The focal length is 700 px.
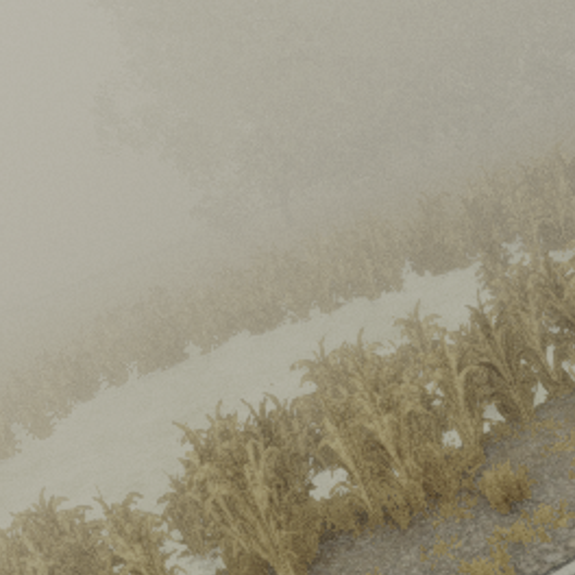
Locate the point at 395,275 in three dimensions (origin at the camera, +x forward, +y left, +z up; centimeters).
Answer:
(1946, -303, 26)

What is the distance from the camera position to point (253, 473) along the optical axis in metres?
7.52

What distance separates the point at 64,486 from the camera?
15992 mm

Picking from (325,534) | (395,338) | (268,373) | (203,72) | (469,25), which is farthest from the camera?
(469,25)

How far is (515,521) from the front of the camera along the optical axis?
726 cm

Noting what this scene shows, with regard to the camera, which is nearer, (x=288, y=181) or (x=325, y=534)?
(x=325, y=534)

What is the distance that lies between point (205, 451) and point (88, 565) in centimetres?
275

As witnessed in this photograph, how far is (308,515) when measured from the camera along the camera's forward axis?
8437mm

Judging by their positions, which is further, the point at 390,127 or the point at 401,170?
the point at 401,170

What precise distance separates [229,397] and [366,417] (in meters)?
9.99

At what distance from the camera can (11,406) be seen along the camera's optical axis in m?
20.8

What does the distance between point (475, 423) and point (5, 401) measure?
1574 centimetres

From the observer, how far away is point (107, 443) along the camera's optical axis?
17928 mm

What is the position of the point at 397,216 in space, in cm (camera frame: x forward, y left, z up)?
(2751, -433, 264)

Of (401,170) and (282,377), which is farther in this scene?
(401,170)

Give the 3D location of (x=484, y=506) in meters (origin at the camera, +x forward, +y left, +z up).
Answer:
(7.74, -2.28, -2.54)

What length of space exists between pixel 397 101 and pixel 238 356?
73.6 feet

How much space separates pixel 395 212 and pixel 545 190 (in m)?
12.5

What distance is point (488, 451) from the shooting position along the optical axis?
8.89 m

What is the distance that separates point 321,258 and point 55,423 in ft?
31.5

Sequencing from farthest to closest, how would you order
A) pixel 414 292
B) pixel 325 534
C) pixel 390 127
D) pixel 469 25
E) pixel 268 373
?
1. pixel 469 25
2. pixel 390 127
3. pixel 414 292
4. pixel 268 373
5. pixel 325 534
